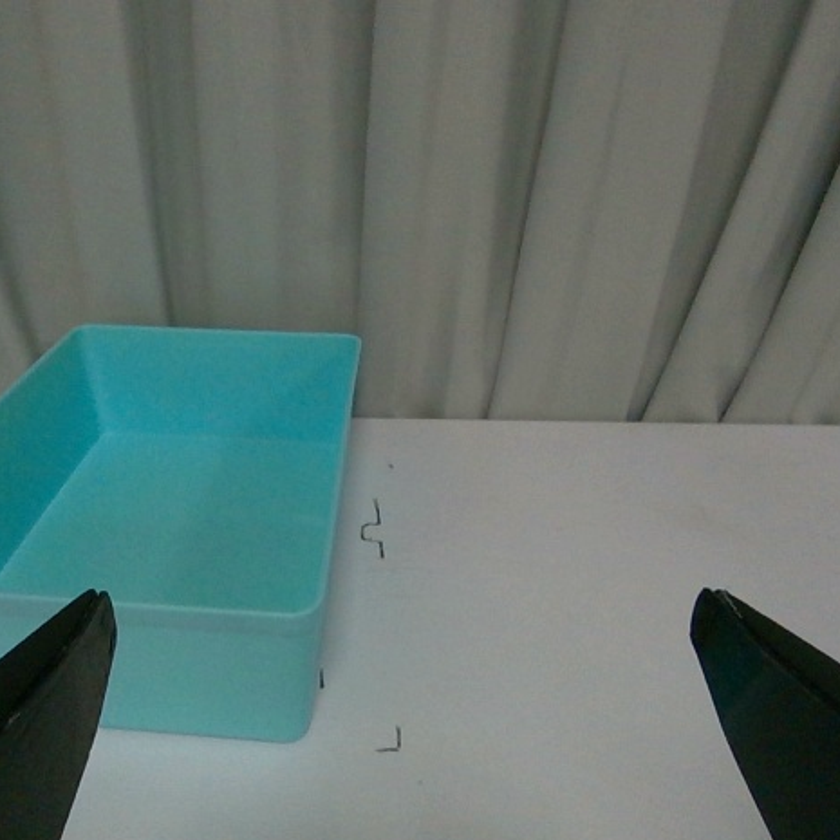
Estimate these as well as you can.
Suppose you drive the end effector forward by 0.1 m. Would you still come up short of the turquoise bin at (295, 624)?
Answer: Yes
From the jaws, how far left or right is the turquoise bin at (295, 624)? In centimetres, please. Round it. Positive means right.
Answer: -2
